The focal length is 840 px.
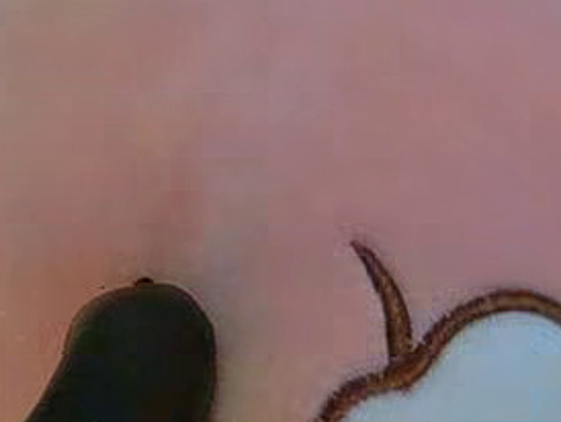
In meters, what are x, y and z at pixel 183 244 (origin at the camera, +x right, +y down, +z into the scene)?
(-0.012, 0.005, 0.112)

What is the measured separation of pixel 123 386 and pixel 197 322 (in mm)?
13

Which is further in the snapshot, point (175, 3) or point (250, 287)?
point (175, 3)

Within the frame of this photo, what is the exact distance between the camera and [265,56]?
0.422 ft

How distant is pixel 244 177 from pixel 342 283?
0.071 ft

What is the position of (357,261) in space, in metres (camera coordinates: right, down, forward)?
(0.010, 0.006, 0.106)

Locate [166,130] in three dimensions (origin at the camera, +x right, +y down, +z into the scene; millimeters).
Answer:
(-15, -11, 123)

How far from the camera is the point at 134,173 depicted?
121mm

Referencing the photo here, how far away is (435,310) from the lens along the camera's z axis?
0.101m

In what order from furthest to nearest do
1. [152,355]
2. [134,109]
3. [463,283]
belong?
[134,109]
[463,283]
[152,355]

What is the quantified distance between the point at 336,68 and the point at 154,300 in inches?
2.08

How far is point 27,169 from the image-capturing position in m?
0.130

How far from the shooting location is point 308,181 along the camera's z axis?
0.114 m

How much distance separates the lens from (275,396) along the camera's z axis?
0.095m

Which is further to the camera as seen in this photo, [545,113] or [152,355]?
[545,113]

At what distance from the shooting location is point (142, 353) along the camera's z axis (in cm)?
8.1

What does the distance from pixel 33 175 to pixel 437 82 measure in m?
0.060

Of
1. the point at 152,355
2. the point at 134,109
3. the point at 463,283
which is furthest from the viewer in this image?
the point at 134,109

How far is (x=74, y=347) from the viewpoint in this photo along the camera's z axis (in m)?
0.086

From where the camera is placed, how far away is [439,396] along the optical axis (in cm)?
9.5

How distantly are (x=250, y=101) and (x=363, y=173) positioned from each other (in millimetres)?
20

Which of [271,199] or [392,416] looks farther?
[271,199]
